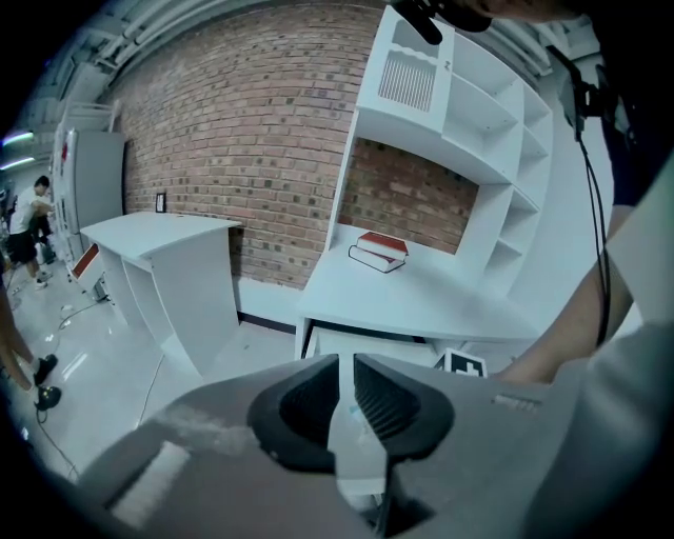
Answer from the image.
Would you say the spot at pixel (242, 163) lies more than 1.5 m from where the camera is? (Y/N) N.
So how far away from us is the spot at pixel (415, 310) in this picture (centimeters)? Approx. 34.8 cm.
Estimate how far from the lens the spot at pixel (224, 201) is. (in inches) Approx. 30.7 in.
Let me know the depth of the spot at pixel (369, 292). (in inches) Approx. 14.8 in.
